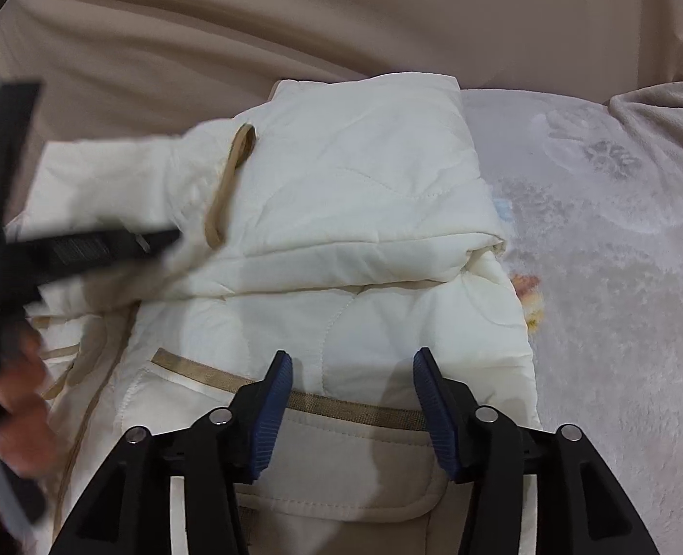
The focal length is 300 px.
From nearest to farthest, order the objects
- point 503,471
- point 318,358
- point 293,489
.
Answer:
point 503,471
point 293,489
point 318,358

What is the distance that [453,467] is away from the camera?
61mm

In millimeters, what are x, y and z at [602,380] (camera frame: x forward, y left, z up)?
(110, -141, -55)

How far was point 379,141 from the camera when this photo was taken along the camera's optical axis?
0.520 feet

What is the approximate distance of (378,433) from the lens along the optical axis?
0.345 feet

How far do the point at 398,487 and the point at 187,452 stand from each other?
0.252 ft

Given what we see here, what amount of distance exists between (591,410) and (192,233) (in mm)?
239

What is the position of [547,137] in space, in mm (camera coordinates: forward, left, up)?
(205, -185, 130)

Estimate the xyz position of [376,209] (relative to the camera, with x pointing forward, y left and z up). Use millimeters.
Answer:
(133, -16, 31)

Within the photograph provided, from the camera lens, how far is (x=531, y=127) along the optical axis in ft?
0.700

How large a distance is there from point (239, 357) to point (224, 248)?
6.1cm

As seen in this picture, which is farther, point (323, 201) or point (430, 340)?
point (323, 201)

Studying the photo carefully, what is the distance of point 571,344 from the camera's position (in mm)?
126

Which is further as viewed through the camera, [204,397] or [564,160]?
[564,160]

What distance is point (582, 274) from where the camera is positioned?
5.64 inches

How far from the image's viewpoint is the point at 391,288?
13.8 cm

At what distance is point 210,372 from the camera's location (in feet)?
0.451

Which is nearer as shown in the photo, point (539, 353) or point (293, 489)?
point (293, 489)

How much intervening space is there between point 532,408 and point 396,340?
6.5 centimetres

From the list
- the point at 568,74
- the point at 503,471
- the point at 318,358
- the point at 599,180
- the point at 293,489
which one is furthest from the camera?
the point at 568,74

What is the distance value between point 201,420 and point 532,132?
0.307 metres

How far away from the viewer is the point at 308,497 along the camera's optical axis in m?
0.095

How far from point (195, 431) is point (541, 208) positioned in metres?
0.226
